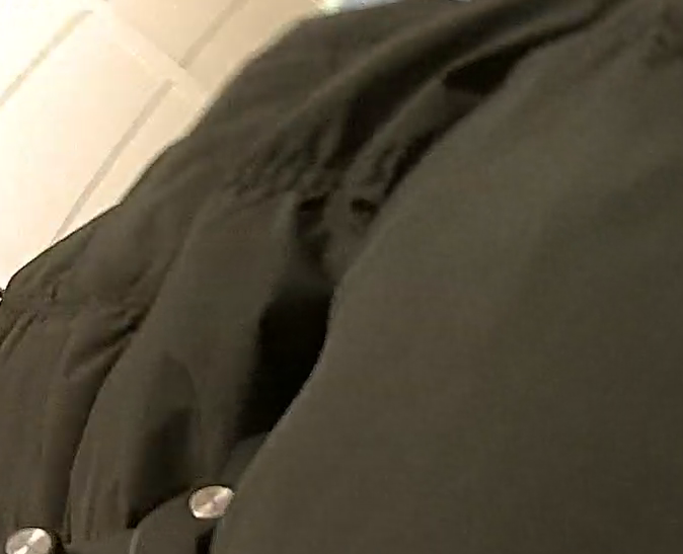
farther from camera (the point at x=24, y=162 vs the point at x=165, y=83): the point at x=165, y=83
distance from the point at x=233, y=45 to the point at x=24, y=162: 0.72 m
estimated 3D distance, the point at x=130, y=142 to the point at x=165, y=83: 0.20 m
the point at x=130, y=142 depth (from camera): 1.42 m
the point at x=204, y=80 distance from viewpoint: 1.59 m
